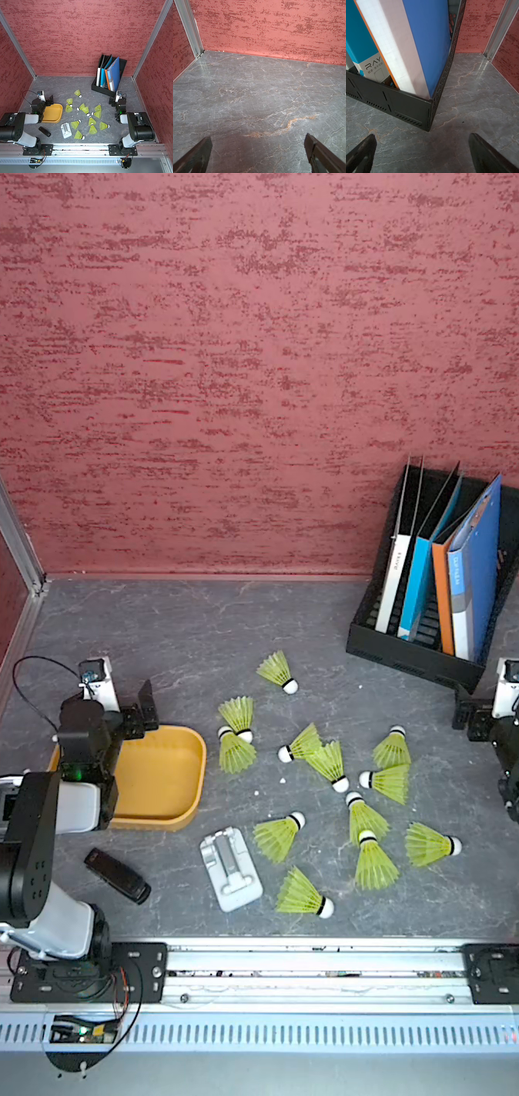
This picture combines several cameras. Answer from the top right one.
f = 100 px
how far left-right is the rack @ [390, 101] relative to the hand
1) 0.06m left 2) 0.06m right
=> 1)
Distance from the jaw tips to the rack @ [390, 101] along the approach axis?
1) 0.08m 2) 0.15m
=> 1)
